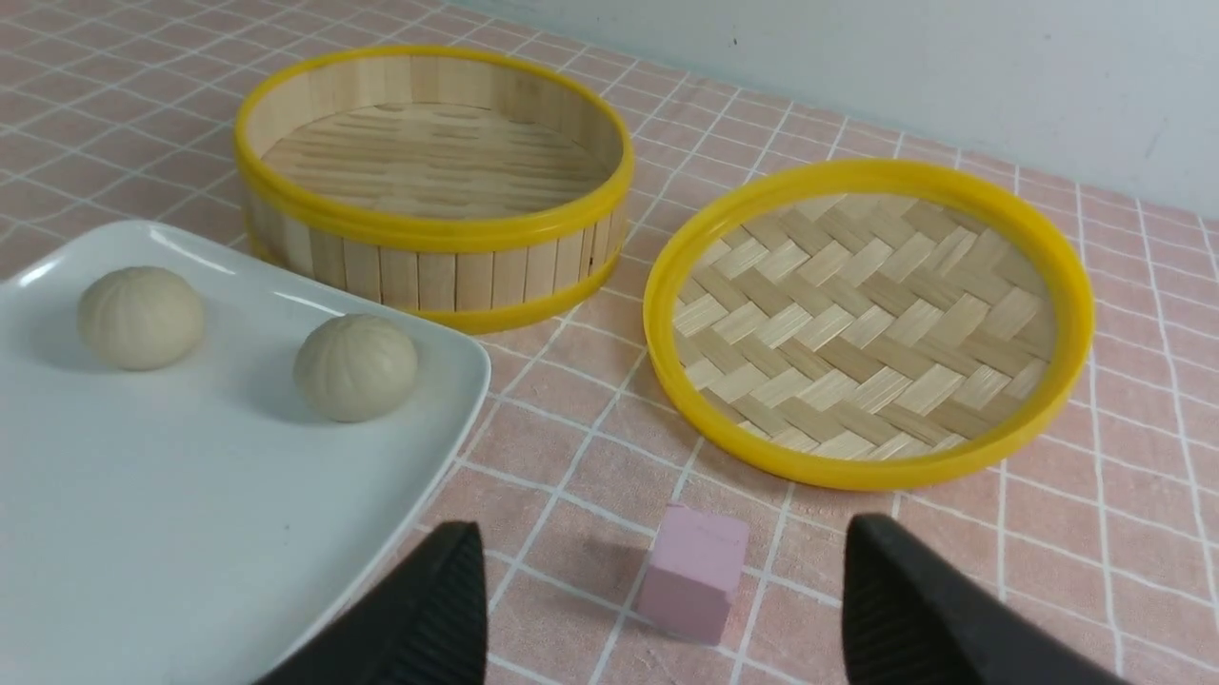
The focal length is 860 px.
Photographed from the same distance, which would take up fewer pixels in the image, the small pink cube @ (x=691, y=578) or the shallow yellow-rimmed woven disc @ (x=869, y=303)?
The small pink cube
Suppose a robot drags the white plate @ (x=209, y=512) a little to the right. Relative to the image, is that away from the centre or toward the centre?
Toward the centre
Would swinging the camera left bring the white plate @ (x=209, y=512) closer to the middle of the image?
Yes
